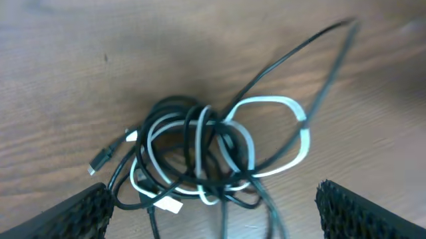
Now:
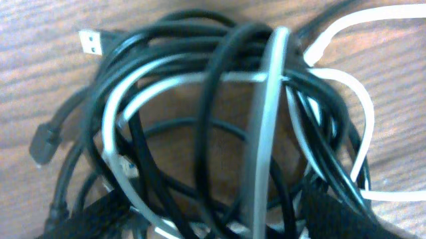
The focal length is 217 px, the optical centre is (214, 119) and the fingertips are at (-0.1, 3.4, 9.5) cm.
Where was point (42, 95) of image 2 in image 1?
[96, 138]
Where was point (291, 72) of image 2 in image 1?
[215, 121]
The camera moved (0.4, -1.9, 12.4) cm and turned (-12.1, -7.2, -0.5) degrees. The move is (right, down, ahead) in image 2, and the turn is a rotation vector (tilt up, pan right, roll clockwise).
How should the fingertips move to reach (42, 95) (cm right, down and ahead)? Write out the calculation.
In image 1: (96, 138)
Lens distortion: small
Corrected for the turn = (96, 138) rotated by (12.1, 7.2, 0.5) degrees = (129, 91)
Parallax in x = 129 - 42 = 87 px
Pixels from centre = 129 - 214 = -85 px
Depth = (focal length * move right - pixels from centre * move ahead) / parallax = (217 * 0.4 - (-85) * 12.4) / 87 = (86.8 - (-1054)) / 87 = 1140.8 / 87 = 13.1 cm
Right of the camera: about -10.6 cm
Down from the camera: about -1.5 cm
From the fingertips = (right, down, depth) - fingertips = (-10.6, -1.5, 13.1) - (-0.1, 3.4, 9.5) = (-10.5, -4.9, 3.6) cm
Between the fingers? no
